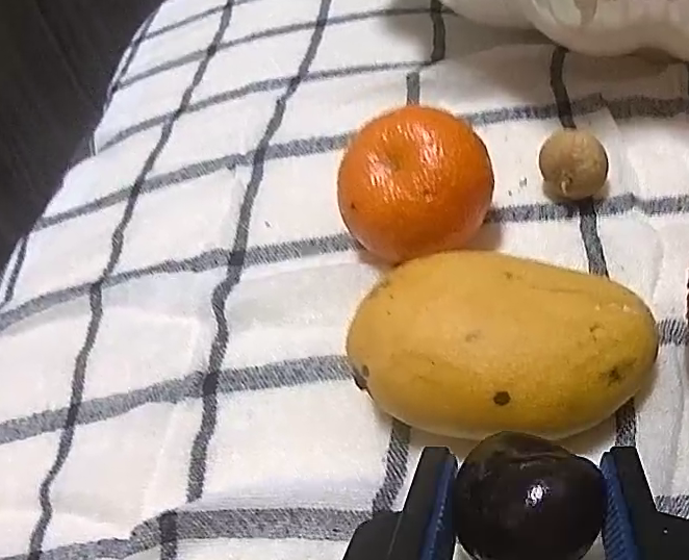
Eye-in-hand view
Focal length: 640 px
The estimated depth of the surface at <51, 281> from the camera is 0.250 metres.
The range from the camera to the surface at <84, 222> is 0.267 metres.
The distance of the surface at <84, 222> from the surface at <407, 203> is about 0.162 metres.
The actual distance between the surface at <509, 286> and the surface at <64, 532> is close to 0.153 metres.
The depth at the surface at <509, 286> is 0.144 metres.
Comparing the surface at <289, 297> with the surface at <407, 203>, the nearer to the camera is the surface at <407, 203>.
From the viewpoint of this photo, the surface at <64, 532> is 0.176 metres away.
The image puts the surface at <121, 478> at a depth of 0.183 metres.
